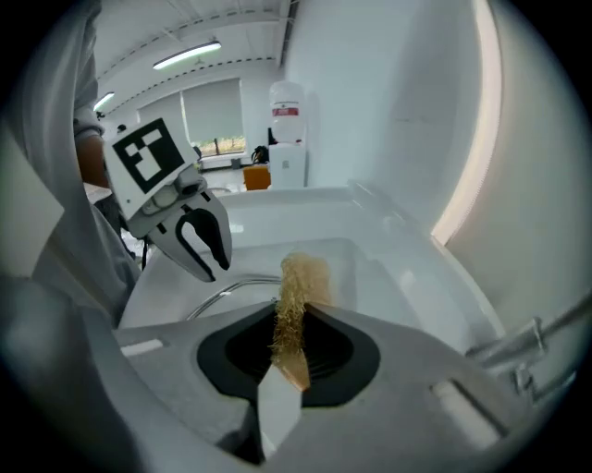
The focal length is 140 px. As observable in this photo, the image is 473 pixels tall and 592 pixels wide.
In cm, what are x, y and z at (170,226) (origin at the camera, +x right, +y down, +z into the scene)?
(-14.0, -0.9, 12.7)

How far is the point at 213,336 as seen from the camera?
0.049 m

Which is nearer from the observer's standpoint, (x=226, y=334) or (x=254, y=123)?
(x=226, y=334)

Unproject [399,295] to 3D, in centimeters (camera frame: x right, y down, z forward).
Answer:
(15.6, 9.0, 17.0)

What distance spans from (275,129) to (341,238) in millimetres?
1156

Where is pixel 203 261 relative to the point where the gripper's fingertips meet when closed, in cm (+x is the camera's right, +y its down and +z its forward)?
(-11.1, -1.8, 5.3)

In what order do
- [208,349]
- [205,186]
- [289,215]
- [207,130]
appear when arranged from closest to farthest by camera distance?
[208,349], [205,186], [289,215], [207,130]

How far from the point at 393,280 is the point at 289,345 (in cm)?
18.8

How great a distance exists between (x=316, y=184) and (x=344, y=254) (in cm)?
73.3

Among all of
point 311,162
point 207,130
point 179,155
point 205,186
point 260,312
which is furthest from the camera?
point 207,130

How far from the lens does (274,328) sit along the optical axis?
0.086m

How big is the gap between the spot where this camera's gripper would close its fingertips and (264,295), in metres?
0.173

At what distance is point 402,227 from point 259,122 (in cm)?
408.6

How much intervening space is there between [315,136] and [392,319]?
3.361ft

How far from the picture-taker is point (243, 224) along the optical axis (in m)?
0.318

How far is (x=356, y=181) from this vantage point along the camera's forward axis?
0.407 meters

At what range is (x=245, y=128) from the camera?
9.854ft

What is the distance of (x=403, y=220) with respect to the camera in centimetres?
25.5

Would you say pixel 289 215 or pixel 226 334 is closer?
pixel 226 334

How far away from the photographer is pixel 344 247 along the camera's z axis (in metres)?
0.283

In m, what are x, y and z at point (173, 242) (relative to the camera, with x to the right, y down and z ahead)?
(-0.138, 0.009, 0.130)

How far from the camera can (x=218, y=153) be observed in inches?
130.54

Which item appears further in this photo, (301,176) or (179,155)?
(301,176)

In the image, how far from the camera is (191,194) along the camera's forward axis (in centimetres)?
13.7

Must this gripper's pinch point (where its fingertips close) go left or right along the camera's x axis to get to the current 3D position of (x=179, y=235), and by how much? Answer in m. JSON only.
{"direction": "left", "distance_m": 0.130}

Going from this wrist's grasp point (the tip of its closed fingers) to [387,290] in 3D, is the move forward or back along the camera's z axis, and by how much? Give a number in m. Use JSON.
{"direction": "forward", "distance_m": 0.084}

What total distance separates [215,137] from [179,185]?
4.381 m
